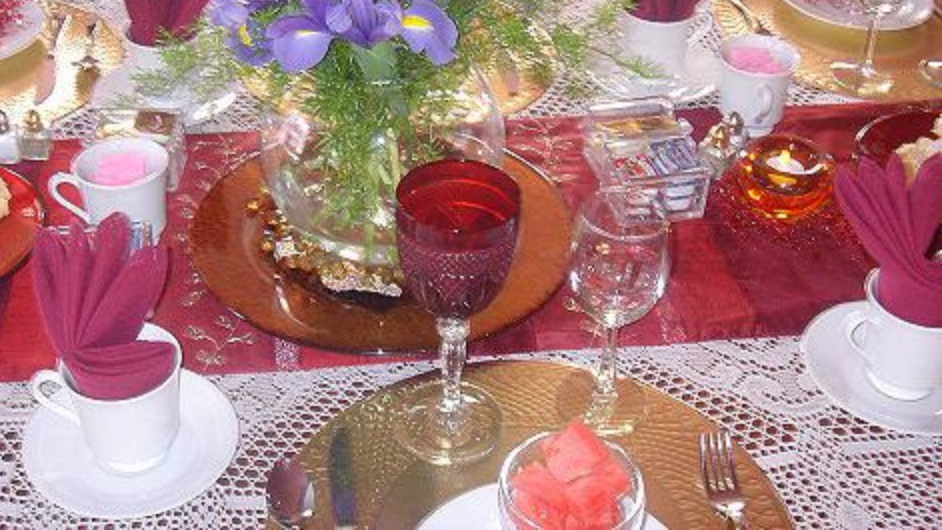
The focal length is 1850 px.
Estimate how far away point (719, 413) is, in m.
1.439
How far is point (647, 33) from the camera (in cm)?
183.2
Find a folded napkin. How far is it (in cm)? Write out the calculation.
Position in the image: (103, 309)
Edge pixels: (77, 225), (129, 397)
Size in the image = √((129 − 77)² + (397 − 225)²) = 180 px
True size ≈ 13.0 cm
Depth = focal length × true size ÷ size in the image = 1850 × 13.0 ÷ 180 = 133.6 cm
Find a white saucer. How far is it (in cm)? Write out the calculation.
Position in the image: (143, 489)
Edge pixels: (31, 481), (239, 439)
Size in the image = √((239 − 31)² + (481 − 439)²) = 212 px
True size ≈ 15.6 cm
Depth = focal length × true size ÷ size in the image = 1850 × 15.6 ÷ 212 = 136.1 cm
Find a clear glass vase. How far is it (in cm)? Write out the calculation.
Position in the image: (373, 185)
Edge pixels: (289, 225), (495, 99)
Size in the image = √((495 − 289)² + (225 − 99)²) = 241 px
True size ≈ 20.1 cm
Depth = focal length × true size ÷ size in the image = 1850 × 20.1 ÷ 241 = 154.3 cm
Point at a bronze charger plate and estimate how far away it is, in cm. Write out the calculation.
Position in the image: (355, 319)
Edge pixels: (203, 275), (567, 271)
Size in the image = √((567 − 203)² + (275 − 271)²) = 364 px
True size ≈ 30.1 cm
Depth = focal length × true size ÷ size in the image = 1850 × 30.1 ÷ 364 = 153.0 cm
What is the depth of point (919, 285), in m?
1.397
